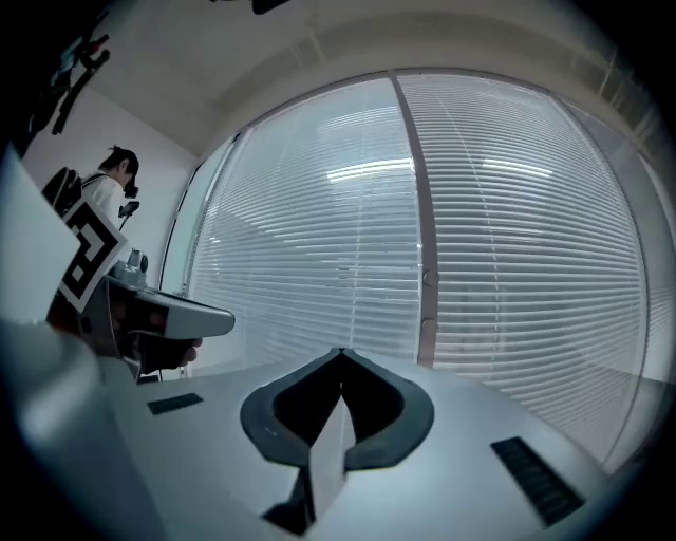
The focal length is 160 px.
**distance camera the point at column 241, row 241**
~56.3 centimeters

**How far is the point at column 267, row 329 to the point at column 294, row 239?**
~28.0 centimeters

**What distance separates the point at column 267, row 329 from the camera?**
~43.5 centimeters

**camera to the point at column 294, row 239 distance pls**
~46.4 centimeters

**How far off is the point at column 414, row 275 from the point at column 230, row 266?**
~63.1 centimeters

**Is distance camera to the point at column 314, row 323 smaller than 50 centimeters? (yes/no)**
Yes

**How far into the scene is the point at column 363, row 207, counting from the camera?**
~39.8 centimeters

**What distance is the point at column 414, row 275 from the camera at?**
~32.1 centimeters

